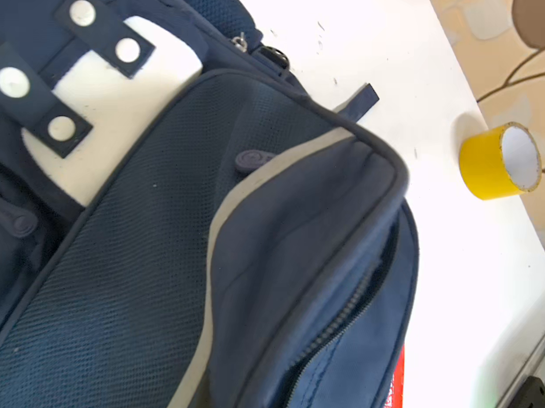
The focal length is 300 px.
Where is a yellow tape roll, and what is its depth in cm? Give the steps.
Position in the image: (499, 156)
Edges: (489, 130), (510, 195)
Size in pixels = √((510 − 489)² + (195 − 130)²) = 68 px
True size ≈ 8.4 cm
Depth = focal length × true size ÷ size in pixels = 300 × 8.4 ÷ 68 = 37.1 cm
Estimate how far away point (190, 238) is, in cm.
14.5
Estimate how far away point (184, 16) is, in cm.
19.5
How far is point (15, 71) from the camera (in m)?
0.156
